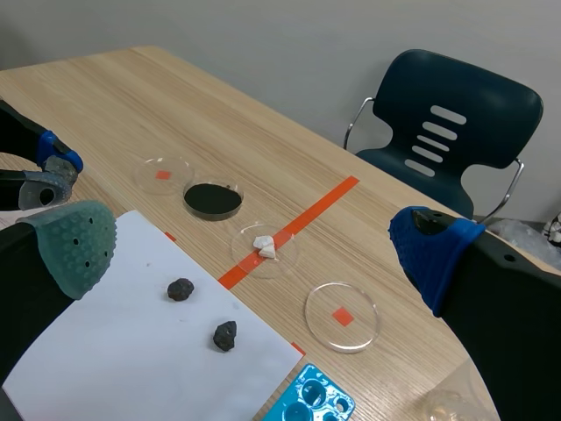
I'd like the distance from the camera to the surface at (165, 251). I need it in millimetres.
422
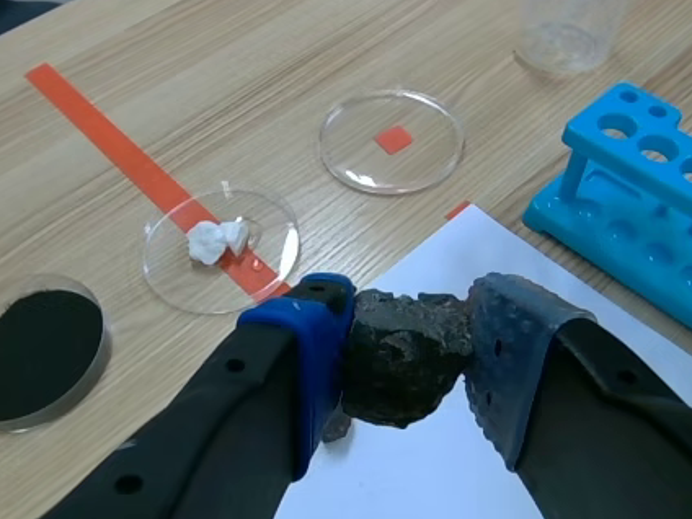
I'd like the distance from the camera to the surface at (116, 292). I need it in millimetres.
346
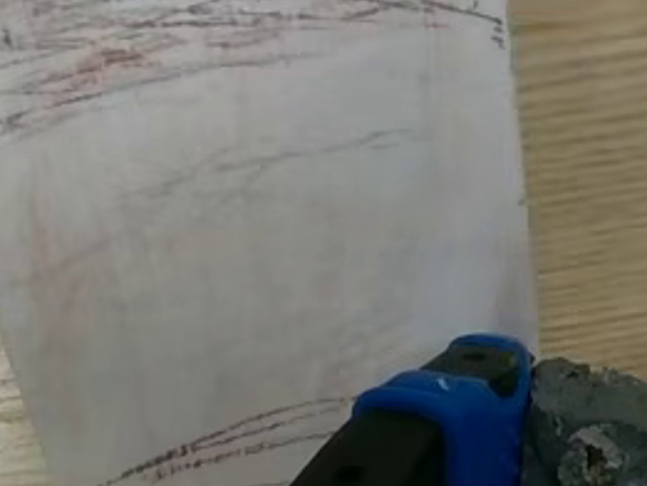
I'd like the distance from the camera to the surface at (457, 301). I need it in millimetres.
114
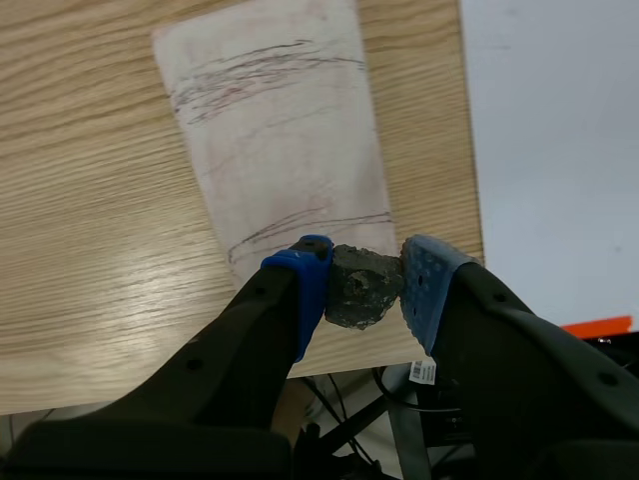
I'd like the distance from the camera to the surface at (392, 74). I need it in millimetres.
124
